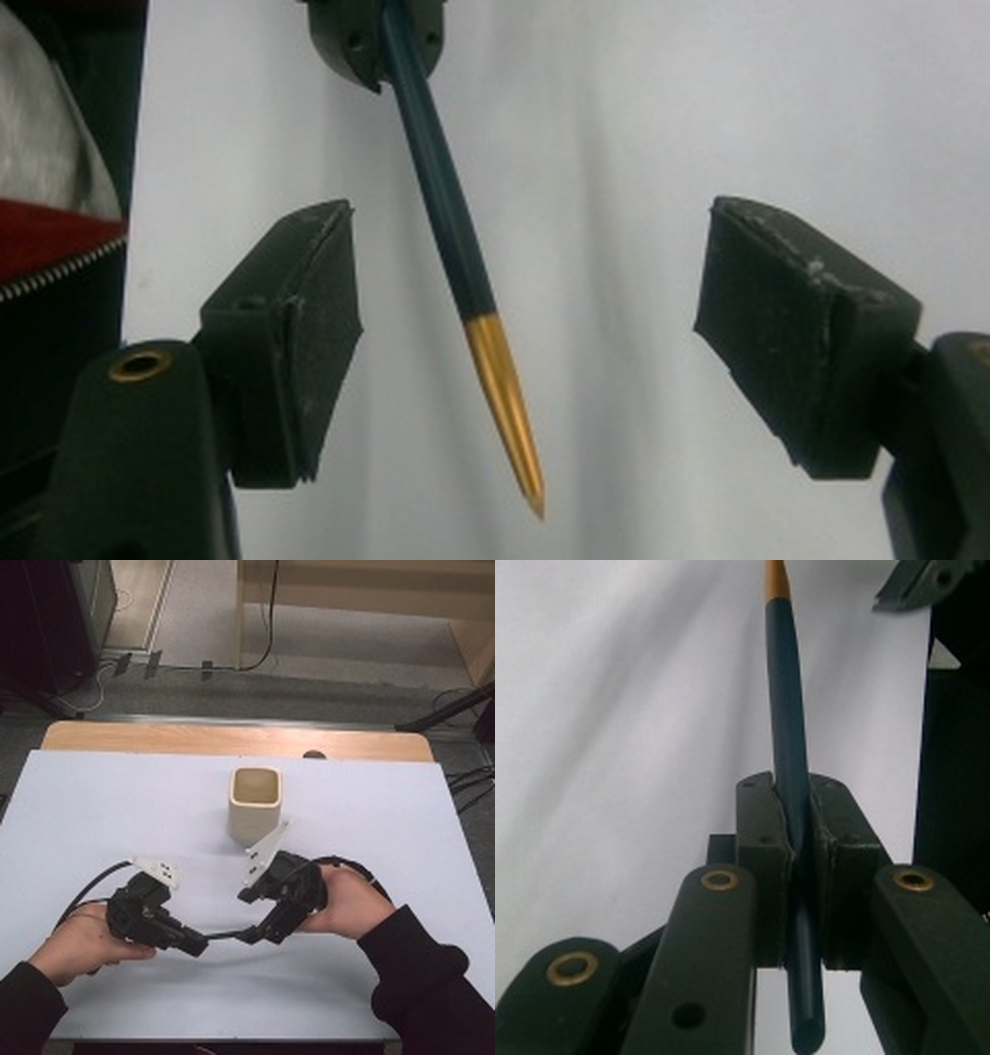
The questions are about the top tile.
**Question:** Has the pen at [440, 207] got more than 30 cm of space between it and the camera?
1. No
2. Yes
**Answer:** 1

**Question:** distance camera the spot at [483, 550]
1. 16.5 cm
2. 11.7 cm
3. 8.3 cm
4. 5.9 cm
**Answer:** 1

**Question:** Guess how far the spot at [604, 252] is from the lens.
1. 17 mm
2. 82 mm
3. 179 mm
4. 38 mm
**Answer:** 3

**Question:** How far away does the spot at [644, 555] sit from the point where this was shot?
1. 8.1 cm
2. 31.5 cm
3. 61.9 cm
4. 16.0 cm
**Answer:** 4

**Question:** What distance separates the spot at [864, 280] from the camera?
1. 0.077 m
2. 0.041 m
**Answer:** 1

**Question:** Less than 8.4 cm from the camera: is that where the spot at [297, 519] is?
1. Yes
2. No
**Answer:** 2

